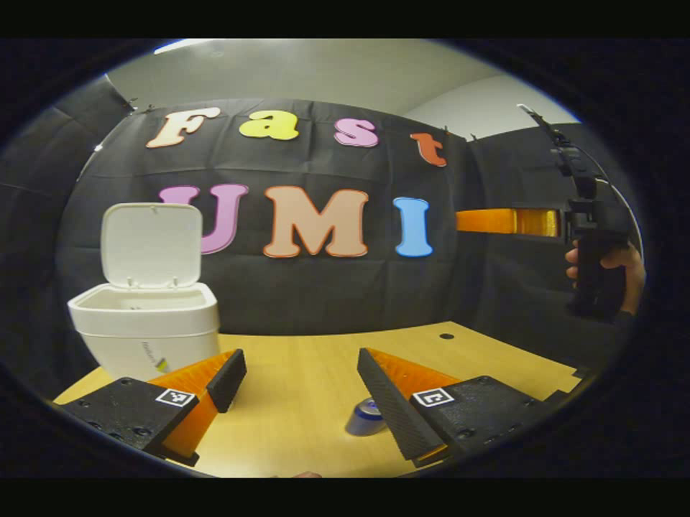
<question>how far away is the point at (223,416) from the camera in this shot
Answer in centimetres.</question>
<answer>26</answer>
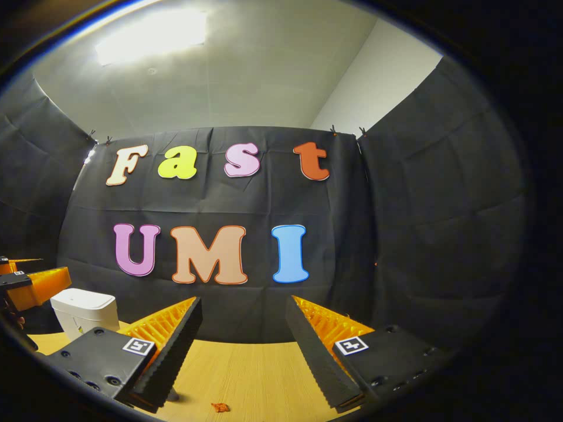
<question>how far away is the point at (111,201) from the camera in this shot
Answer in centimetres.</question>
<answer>78</answer>
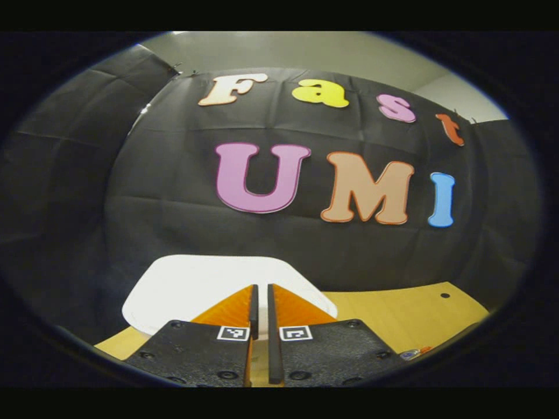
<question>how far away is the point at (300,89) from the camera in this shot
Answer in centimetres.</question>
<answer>60</answer>
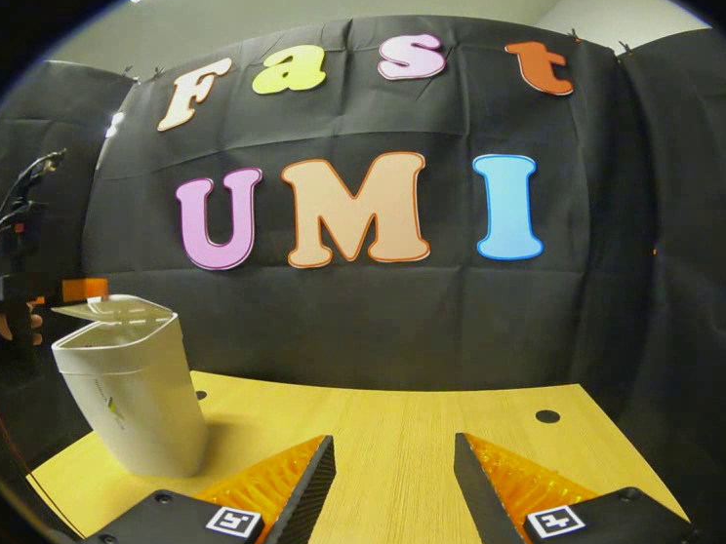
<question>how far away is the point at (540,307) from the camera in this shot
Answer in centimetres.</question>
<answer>70</answer>
